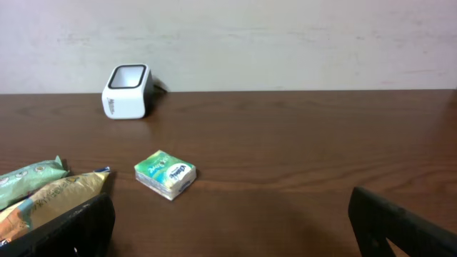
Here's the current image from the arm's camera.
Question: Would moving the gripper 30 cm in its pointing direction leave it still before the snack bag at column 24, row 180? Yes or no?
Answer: no

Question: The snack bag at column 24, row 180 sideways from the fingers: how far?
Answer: left 26.1 cm

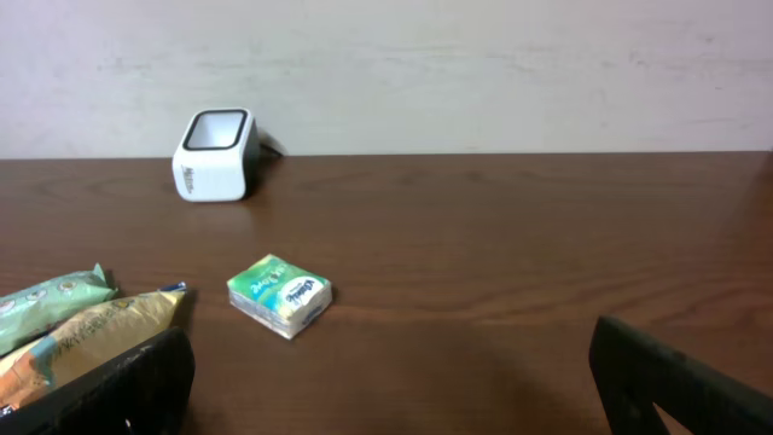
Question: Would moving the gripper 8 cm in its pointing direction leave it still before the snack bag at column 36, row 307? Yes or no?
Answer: yes

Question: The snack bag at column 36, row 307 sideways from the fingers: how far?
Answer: left 26.4 cm

